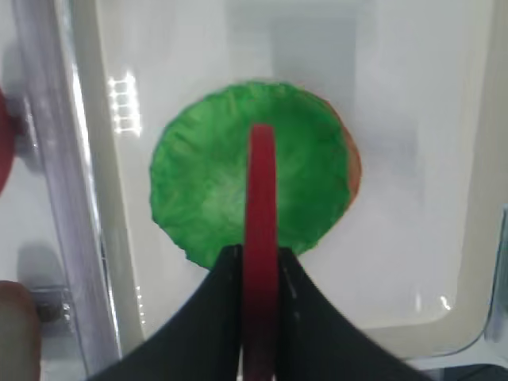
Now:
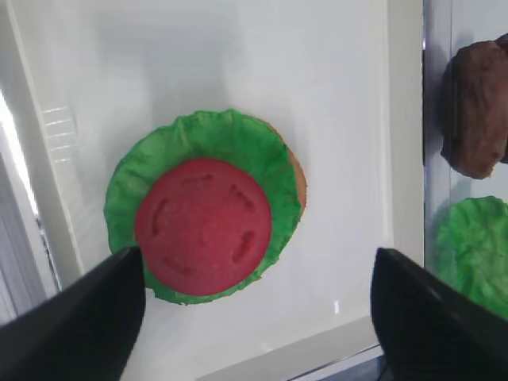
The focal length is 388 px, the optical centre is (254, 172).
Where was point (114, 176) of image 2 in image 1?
[162, 137]
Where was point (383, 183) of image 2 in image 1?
[457, 183]
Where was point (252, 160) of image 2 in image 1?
[302, 139]
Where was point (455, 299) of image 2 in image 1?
on the gripper
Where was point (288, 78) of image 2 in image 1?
[357, 53]
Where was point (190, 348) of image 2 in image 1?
hidden
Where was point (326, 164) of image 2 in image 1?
[390, 153]
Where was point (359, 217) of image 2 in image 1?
[421, 217]
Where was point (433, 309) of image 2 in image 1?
on the gripper
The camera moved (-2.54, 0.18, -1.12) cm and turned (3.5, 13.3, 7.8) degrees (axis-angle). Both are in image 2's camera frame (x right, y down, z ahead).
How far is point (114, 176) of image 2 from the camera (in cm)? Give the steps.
In image 1: (162, 137)
Lens distortion: small
With the camera's turn undone = (162, 137) rotated by (-3.5, -13.3, -7.8) degrees = (57, 179)
Shift in x = 57 - 114 = -57 px
Pixels from centre = 57 - 254 = -197 px
Depth = (focal length * move right - pixels from centre * move ahead) / shift = (388 * (-2.54) - (-197) * (-1.12)) / (-57) = (-985.52 - 220.64) / (-57) = -1206.16 / (-57) = 21.2 cm
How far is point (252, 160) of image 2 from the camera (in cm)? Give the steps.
In image 1: (302, 139)
Lens distortion: small
With the camera's turn undone = (302, 139) rotated by (-3.5, -13.3, -7.8) degrees = (208, 163)
Shift in x = 208 - 252 = -44 px
Pixels from centre = 208 - 254 = -46 px
Depth = (focal length * move right - pixels from centre * move ahead) / shift = (388 * (-2.54) - (-46) * (-1.12)) / (-44) = (-985.52 - 51.52) / (-44) = -1037.04 / (-44) = 23.6 cm
